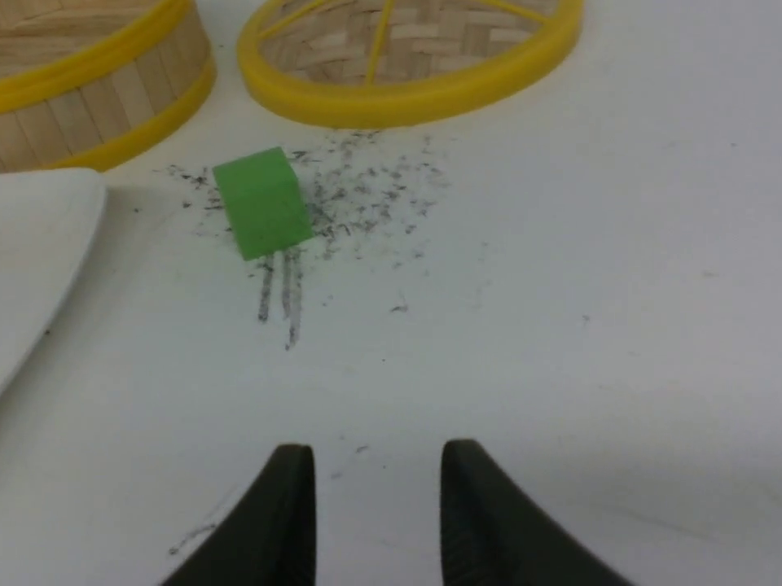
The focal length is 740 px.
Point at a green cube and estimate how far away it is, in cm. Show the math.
Position in the image: (257, 181)
Opposite edges: (248, 155), (279, 249)
Size in the image = √((279 − 248)² + (249 − 155)²) = 99 px
True size ≈ 4.7 cm
Depth = focal length × true size / size in the image = 740 × 4.7 / 99 = 35.1 cm
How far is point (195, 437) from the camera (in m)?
0.28
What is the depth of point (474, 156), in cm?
37.9
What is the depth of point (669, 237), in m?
0.31
